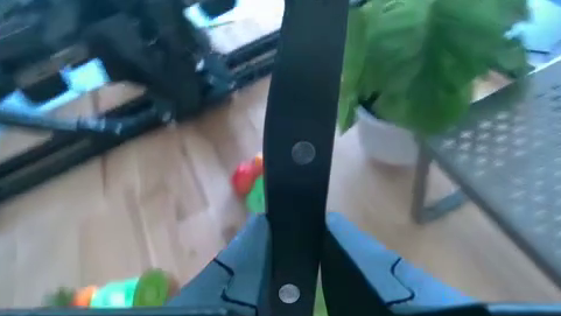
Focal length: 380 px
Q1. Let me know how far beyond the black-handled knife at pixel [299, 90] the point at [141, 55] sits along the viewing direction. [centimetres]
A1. 16.1

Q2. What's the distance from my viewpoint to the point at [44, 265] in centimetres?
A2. 45.8

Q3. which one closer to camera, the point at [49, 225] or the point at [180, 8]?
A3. point at [180, 8]

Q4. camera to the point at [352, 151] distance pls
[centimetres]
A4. 47.0

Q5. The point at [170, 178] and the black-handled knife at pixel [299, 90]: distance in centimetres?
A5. 44.4

